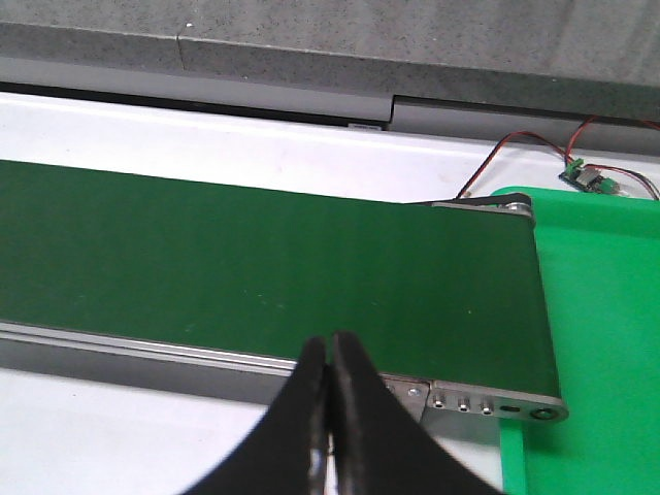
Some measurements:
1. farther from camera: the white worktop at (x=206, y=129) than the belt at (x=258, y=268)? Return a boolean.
True
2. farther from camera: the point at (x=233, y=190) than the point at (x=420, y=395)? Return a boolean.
True
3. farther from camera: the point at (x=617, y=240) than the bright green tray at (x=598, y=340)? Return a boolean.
True
